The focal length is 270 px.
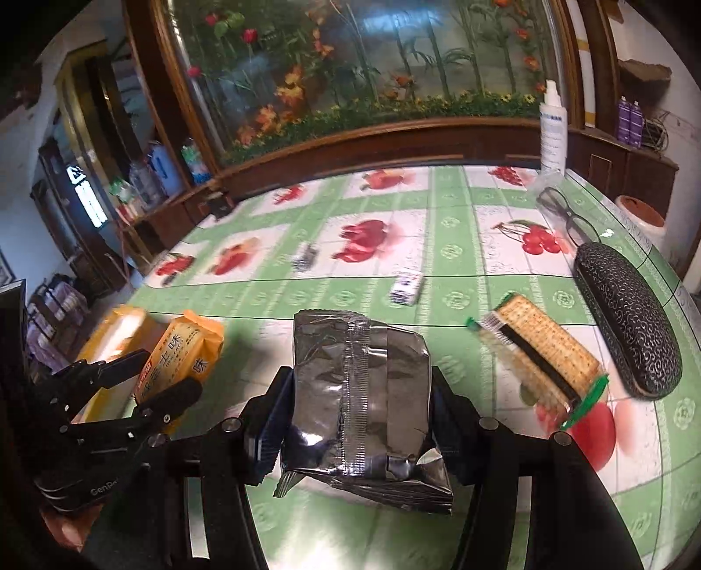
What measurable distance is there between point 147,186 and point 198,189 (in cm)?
43.9

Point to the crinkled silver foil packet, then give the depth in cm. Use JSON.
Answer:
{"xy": [364, 395], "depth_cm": 9.5}

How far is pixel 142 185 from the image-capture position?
4.039ft

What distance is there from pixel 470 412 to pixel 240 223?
51.2 centimetres

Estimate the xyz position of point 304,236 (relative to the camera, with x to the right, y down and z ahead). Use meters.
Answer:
(-0.064, -0.067, 0.365)

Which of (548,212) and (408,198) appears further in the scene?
(408,198)

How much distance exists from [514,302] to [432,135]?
1.01 metres

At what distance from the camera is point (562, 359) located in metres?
0.13

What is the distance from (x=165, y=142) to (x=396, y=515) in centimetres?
179.6

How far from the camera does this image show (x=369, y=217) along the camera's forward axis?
14.03 inches

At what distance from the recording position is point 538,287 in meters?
0.20

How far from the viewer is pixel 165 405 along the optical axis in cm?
11.7

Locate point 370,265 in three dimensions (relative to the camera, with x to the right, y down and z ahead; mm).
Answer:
(20, -20, 278)

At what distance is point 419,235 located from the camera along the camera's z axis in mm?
296

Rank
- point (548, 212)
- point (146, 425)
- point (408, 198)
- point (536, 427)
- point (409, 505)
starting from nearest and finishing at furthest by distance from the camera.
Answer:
point (409, 505) → point (146, 425) → point (536, 427) → point (548, 212) → point (408, 198)

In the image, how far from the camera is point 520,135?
2.688 feet

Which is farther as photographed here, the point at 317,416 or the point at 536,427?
the point at 536,427

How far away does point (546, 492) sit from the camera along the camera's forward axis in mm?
41
